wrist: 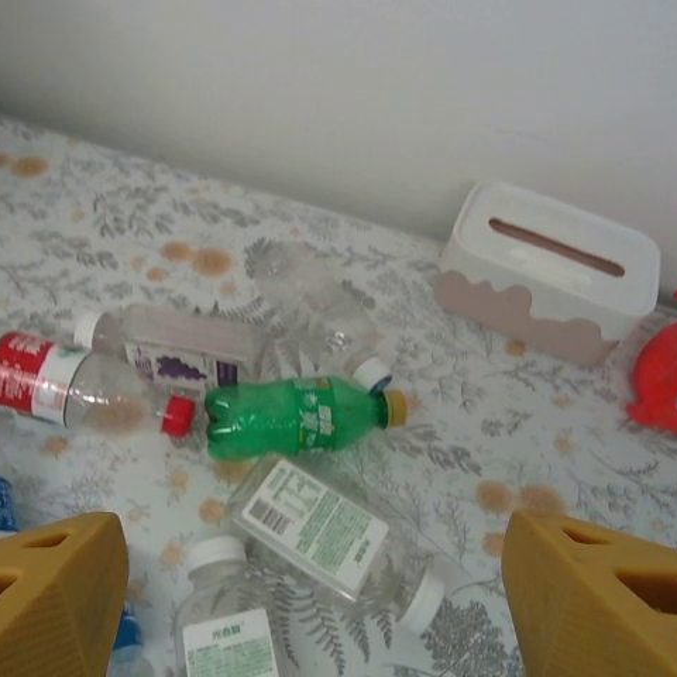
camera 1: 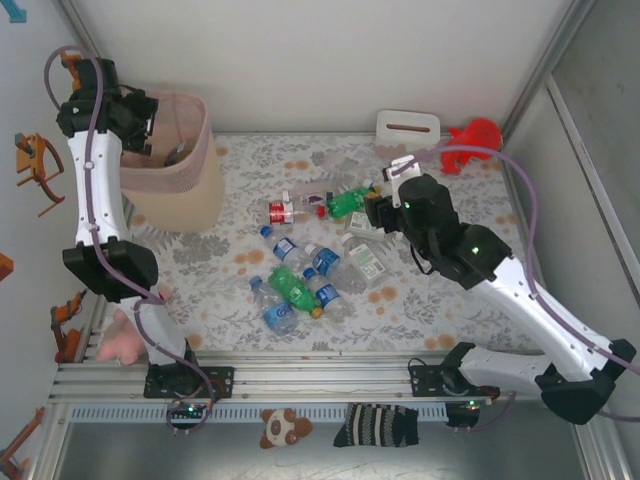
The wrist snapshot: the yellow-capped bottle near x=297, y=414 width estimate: 2 inches
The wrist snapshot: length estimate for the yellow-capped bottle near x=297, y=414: 6 inches
